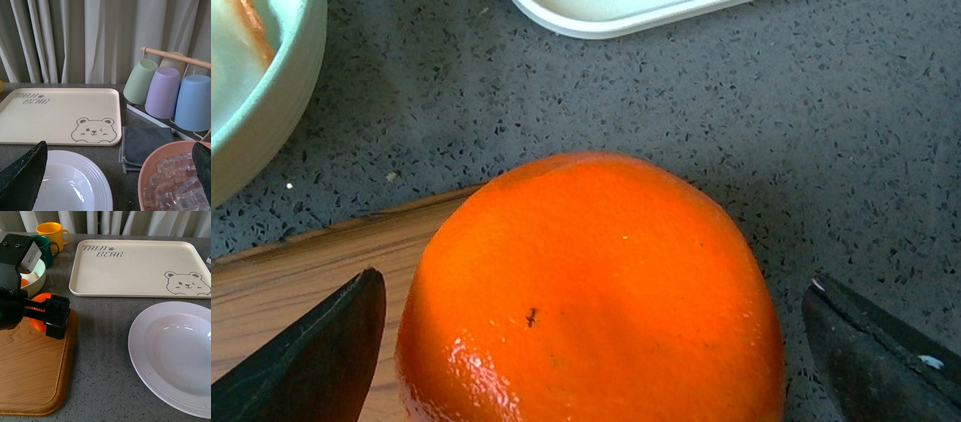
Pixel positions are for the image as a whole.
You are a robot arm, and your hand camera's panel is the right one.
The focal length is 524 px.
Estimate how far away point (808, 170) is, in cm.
17.3
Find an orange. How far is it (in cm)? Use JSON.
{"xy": [589, 314], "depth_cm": 7.8}
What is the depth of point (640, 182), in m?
0.091
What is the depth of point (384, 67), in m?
0.171
